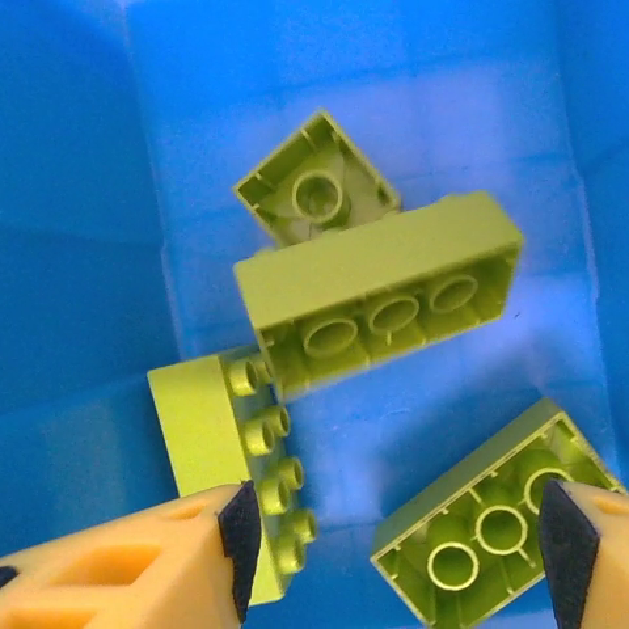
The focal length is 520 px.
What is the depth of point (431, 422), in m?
0.15
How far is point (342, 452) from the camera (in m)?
0.16
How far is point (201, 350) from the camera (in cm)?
15.8
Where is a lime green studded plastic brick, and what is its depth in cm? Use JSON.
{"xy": [457, 553], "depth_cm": 13.8}
